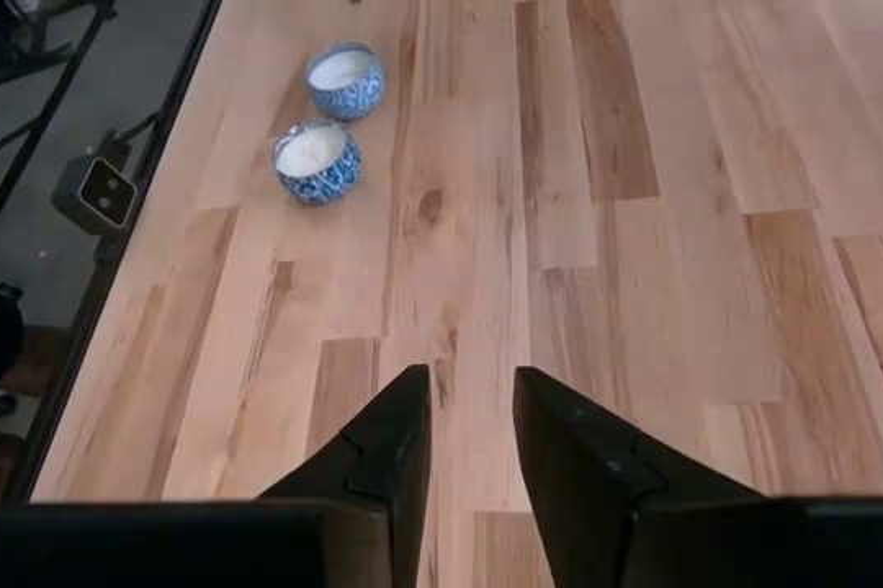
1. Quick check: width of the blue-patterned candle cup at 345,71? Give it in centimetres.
around 6.1 centimetres
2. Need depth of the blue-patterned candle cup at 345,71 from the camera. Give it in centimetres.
around 43.7 centimetres
